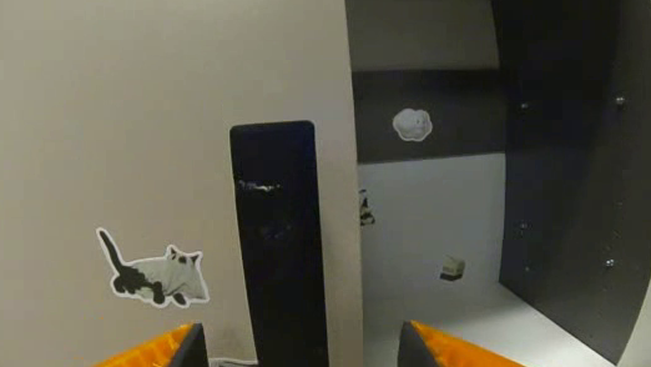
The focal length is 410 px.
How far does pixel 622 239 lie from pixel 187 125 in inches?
13.65

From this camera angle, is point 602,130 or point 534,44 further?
point 534,44

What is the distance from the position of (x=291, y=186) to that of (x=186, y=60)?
82 millimetres

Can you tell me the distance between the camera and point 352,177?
0.18 metres

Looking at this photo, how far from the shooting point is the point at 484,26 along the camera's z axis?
46.7 cm

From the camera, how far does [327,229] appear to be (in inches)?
7.03

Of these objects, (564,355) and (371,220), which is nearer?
(564,355)

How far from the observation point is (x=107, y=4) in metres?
0.15

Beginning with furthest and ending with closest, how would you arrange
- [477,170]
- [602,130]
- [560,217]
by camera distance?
[477,170] > [560,217] > [602,130]

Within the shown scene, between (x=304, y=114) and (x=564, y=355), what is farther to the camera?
(x=564, y=355)

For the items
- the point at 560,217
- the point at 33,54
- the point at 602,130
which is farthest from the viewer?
the point at 560,217

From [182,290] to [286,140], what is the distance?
4.01 inches

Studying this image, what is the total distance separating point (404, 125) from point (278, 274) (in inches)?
14.75

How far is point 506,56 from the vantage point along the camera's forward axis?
44.6 cm

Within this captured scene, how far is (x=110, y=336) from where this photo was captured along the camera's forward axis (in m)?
0.18

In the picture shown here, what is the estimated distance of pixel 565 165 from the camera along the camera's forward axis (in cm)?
36.0

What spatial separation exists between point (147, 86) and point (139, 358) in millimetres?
127

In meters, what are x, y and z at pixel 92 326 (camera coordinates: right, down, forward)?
(-0.123, 0.090, 0.176)

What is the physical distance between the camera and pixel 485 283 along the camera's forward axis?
524mm

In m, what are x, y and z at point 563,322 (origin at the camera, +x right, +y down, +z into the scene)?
(0.264, 0.180, 0.362)

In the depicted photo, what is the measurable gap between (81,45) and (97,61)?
14mm

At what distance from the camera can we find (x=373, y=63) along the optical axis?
46.3cm

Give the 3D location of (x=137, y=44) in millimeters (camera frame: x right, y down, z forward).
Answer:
(-85, -70, 155)
